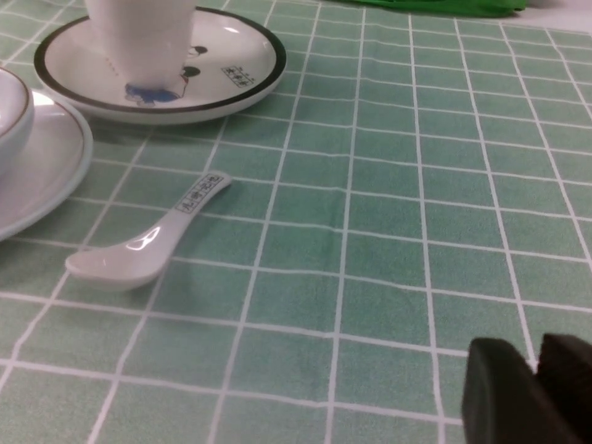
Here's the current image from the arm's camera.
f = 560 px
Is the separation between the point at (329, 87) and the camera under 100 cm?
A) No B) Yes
B) Yes
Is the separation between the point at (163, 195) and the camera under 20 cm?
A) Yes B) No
B) No
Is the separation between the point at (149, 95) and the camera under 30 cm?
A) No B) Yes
A) No
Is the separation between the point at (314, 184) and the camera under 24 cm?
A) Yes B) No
B) No
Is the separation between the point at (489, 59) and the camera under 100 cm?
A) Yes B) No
A) Yes
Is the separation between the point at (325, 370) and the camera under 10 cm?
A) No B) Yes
A) No
